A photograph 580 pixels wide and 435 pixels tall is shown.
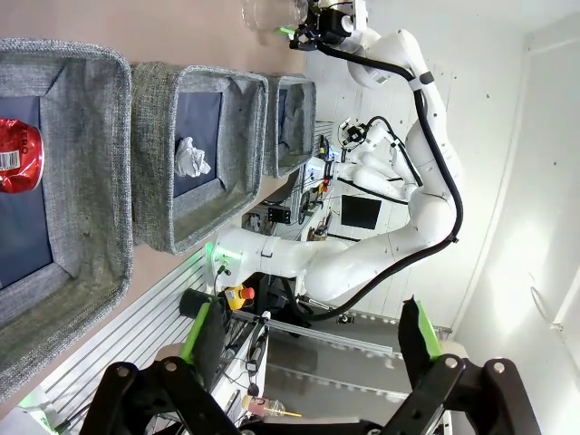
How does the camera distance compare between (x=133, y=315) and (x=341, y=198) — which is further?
(x=341, y=198)

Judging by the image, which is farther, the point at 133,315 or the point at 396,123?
the point at 396,123

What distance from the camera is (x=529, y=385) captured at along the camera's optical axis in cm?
187.3

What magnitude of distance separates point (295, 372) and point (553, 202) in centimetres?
315.4

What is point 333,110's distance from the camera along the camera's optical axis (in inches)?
130.94

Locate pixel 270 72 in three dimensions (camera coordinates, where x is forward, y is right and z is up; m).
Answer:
(0.727, -0.055, 0.357)

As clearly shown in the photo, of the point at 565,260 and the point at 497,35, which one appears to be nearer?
the point at 565,260

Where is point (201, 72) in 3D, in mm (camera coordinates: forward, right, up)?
(332, -103, 168)

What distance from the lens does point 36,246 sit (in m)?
0.24

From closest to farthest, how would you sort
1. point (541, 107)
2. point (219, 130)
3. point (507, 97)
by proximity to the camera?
point (219, 130) < point (541, 107) < point (507, 97)

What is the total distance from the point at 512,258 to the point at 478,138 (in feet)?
4.23

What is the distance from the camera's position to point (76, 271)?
0.28 metres

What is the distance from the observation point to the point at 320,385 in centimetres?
333.2

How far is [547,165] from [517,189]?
600mm

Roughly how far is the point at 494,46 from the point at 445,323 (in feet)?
11.20

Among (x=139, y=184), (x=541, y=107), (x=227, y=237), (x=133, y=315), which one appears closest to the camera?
(x=139, y=184)

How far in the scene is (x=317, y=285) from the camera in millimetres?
869

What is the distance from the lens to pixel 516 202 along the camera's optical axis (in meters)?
2.78

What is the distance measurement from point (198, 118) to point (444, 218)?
1.844ft

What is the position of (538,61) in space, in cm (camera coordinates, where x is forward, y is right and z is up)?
(228.5, 240.4, 157.7)

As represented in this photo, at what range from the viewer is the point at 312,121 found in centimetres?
89.3

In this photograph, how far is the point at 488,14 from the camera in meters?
2.46

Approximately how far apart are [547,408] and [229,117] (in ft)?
8.71
